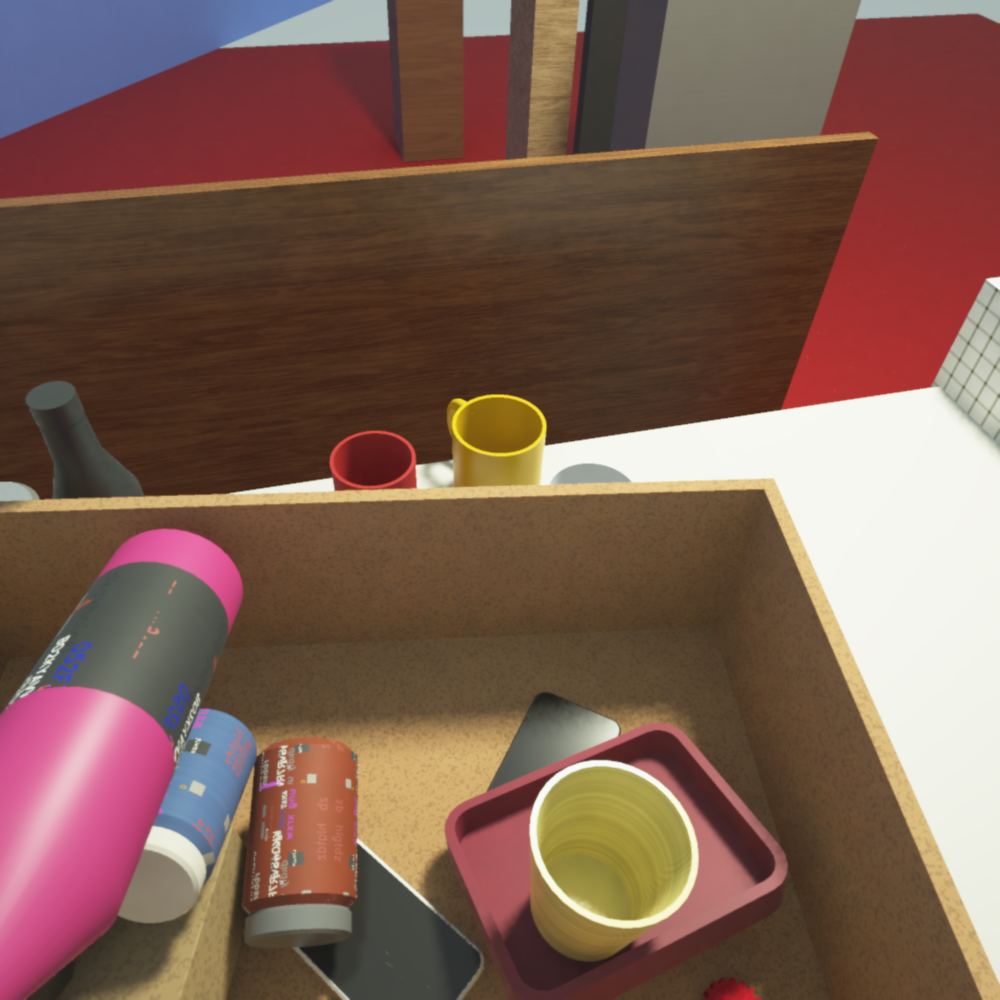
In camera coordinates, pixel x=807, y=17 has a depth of 1.505 metres.
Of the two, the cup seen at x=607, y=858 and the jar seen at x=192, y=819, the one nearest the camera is the jar.
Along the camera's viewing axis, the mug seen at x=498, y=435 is 0.805 metres out.
